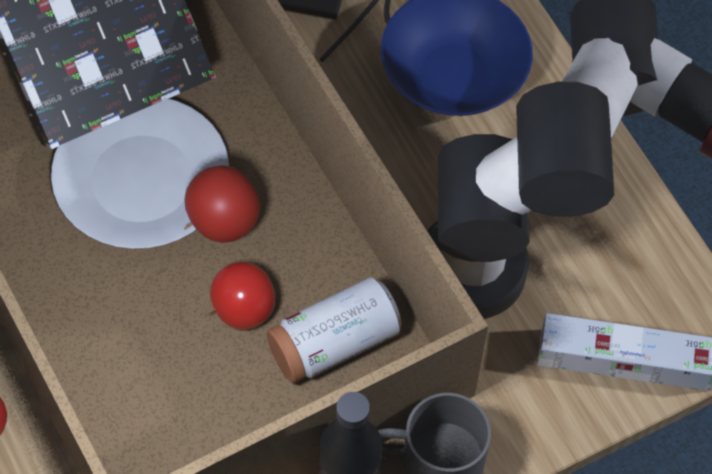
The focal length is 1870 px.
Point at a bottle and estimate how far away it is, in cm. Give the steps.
Pixel: (351, 439)
Endpoints: (322, 432), (379, 432)
Apparent size = 379 − 322 = 57 px
Physical size ≈ 5.3 cm
Depth = focal length × physical size / apparent size = 1870 × 5.3 / 57 = 173.9 cm
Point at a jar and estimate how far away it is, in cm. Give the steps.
Pixel: (334, 329)
Endpoints: (275, 359), (394, 300)
Apparent size = √((394 − 275)² + (359 − 300)²) = 133 px
Physical size ≈ 13.7 cm
Depth = focal length × physical size / apparent size = 1870 × 13.7 / 133 = 192.6 cm
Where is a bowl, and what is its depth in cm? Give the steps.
Pixel: (456, 54)
Endpoints: (381, 58), (532, 58)
Apparent size = 532 − 381 = 151 px
Physical size ≈ 17.0 cm
Depth = focal length × physical size / apparent size = 1870 × 17.0 / 151 = 210.5 cm
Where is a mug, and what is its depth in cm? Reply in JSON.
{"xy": [443, 437], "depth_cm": 193.7}
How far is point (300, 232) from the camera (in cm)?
204.9
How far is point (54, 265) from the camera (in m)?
2.023
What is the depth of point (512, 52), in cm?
214.3
